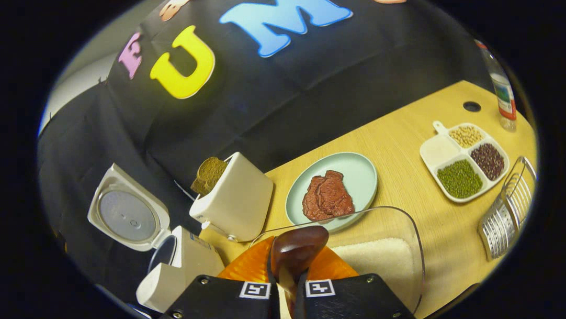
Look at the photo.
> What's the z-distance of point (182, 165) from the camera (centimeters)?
about 71.4 cm
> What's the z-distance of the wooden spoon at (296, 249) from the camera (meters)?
about 0.074 m
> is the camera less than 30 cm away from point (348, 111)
nope
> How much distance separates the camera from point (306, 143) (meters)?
about 0.553 m
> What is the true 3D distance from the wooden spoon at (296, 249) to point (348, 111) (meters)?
about 0.476 m
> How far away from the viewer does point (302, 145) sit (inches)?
about 22.2 in
